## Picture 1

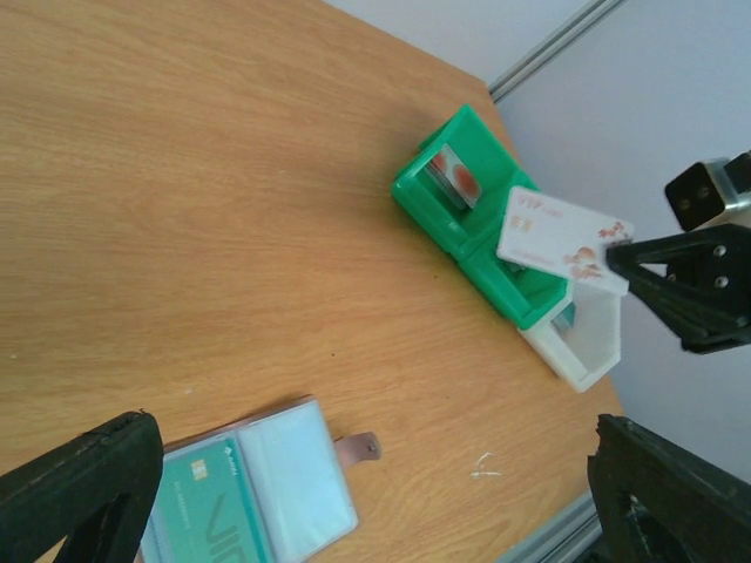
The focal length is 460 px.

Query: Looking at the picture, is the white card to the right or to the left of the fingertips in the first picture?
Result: Right
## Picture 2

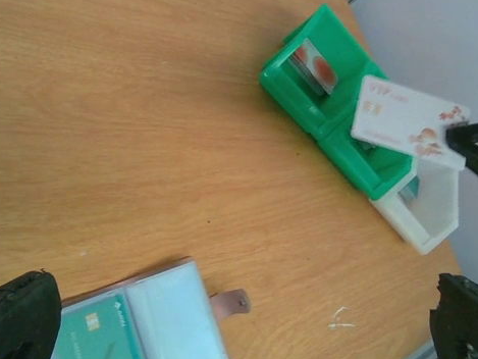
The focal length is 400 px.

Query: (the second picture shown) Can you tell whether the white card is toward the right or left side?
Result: Right
